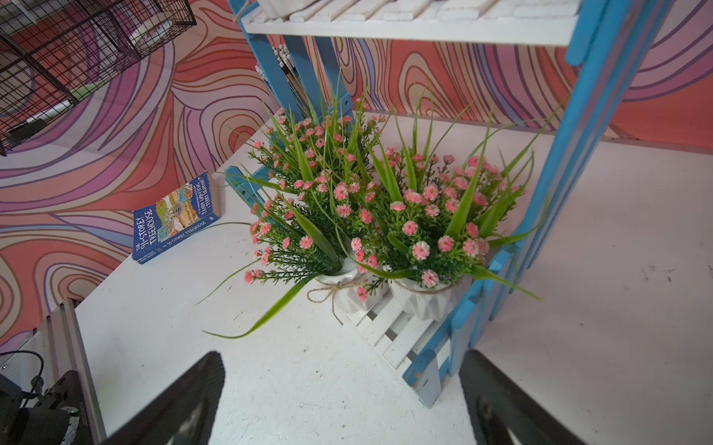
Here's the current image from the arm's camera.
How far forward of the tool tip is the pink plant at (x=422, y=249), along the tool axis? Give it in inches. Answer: That'd be 3.0 in.
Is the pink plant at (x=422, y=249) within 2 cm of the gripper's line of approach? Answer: no
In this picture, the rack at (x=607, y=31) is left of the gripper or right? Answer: For the rack at (x=607, y=31), it's right.
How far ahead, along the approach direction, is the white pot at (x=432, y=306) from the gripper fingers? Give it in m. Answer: Looks like 0.124 m.
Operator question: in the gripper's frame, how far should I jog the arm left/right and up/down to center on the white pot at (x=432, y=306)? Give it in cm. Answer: Move 8.5 cm to the right and 9.3 cm down.
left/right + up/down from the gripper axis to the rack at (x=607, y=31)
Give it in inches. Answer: The in-plane displacement from the gripper axis to the rack at (x=607, y=31) amounts to 3.2 in to the right and 4.0 in up.
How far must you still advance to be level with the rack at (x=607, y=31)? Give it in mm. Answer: 32 mm along the approach axis.
